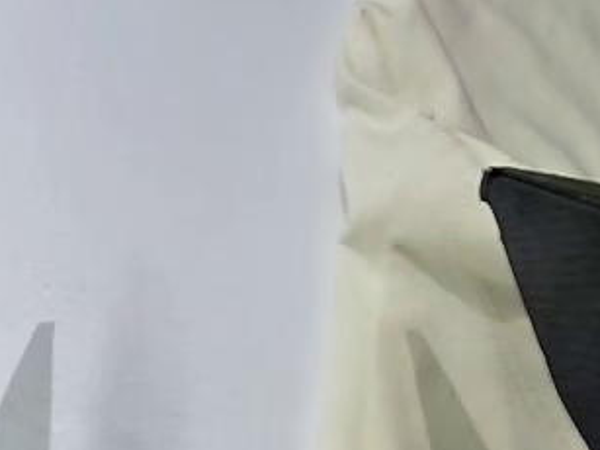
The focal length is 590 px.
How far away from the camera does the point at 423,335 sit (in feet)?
0.577

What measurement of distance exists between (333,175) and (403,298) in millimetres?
45

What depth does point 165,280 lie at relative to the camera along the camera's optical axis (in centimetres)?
16.4

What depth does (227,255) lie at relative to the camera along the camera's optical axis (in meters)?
0.172

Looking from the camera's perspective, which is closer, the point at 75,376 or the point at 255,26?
the point at 75,376

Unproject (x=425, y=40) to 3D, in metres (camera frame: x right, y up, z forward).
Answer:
(0.048, 0.072, 0.229)

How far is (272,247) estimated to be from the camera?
178 millimetres

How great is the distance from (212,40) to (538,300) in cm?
15.2

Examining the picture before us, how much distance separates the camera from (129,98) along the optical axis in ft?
0.608

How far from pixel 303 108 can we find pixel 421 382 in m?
0.095

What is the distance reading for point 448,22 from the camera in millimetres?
239

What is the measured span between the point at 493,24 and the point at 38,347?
21.1 centimetres

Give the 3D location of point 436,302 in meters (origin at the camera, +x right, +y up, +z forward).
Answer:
(0.040, -0.022, 0.182)

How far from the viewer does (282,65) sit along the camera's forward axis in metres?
0.208

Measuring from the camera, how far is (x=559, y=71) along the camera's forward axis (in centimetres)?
24.6

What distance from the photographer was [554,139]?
8.97 inches

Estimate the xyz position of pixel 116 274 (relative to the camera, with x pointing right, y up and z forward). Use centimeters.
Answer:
(-5.1, -1.4, 16.0)

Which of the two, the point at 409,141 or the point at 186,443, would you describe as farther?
the point at 409,141
